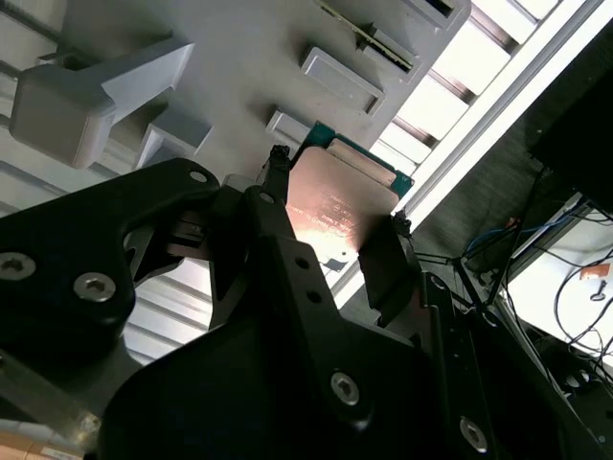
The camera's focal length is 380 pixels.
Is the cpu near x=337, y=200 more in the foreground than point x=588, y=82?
yep

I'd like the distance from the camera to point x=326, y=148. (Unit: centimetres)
13.6

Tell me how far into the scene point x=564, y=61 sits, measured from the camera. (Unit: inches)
10.2

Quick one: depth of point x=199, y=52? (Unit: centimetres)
25.1

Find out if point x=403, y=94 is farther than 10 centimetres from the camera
yep

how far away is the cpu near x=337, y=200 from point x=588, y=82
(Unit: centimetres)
127.0

